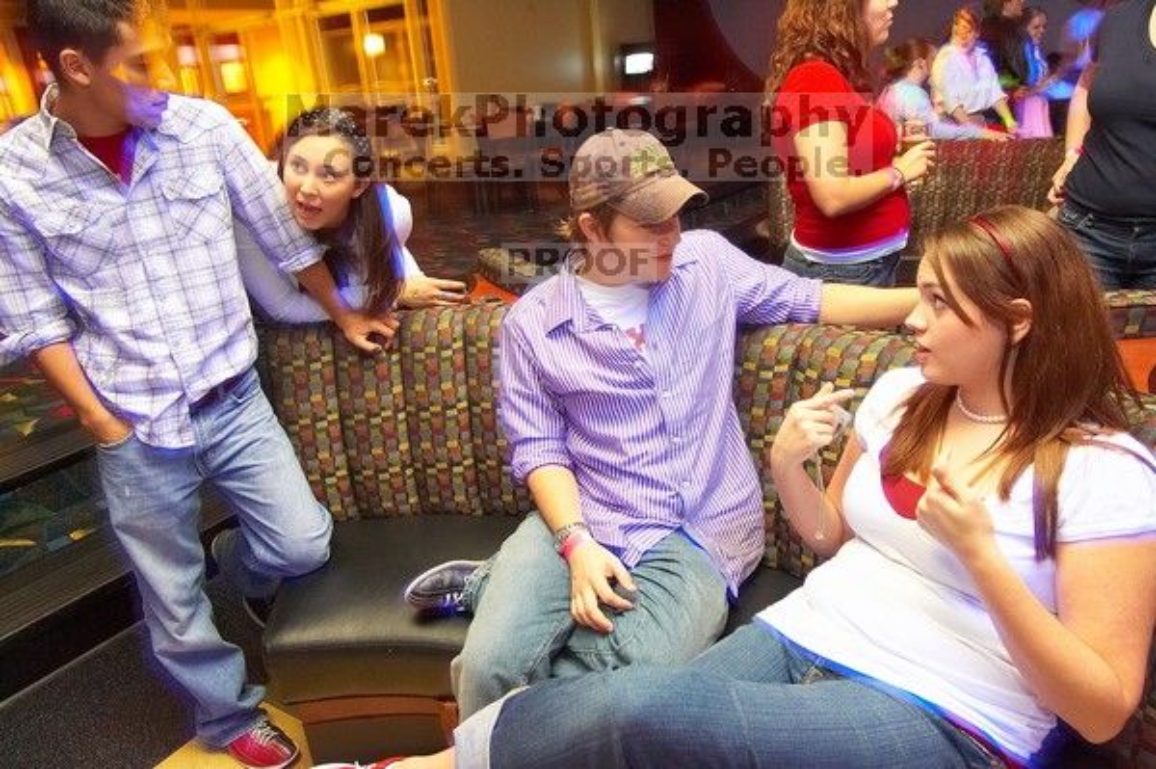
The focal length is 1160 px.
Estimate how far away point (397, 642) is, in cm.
222.8
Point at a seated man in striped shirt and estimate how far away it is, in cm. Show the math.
Location: (627, 436)
Edge pixels: (557, 673), (696, 187)
Span in pixels = √((696 - 557)² + (673 - 187)²) = 505 px
True span ≈ 95.5 cm
Depth = focal length × true span / span in pixels = 1160 × 95.5 / 505 = 219.4 cm
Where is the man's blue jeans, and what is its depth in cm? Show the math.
Location: (178, 548)
Edge pixels: (201, 737), (251, 371)
Span in pixels = √((251 - 201)² + (737 - 371)²) = 369 px
True span ≈ 77.0 cm
Depth = focal length × true span / span in pixels = 1160 × 77.0 / 369 = 242.1 cm
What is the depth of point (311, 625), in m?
2.282
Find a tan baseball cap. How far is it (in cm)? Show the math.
Location: (629, 176)
Edge pixels: (573, 160), (706, 199)
Span in pixels = √((706 - 573)² + (199 - 160)²) = 139 px
True span ≈ 25.5 cm
Depth = focal length × true span / span in pixels = 1160 × 25.5 / 139 = 212.8 cm
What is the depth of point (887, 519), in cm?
183.4
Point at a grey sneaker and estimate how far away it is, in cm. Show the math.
Location: (222, 563)
Edge pixels: (216, 532), (264, 625)
Span in pixels = √((264 - 216)² + (625 - 532)²) = 105 px
True span ≈ 24.1 cm
Depth = focal length × true span / span in pixels = 1160 × 24.1 / 105 = 266.2 cm
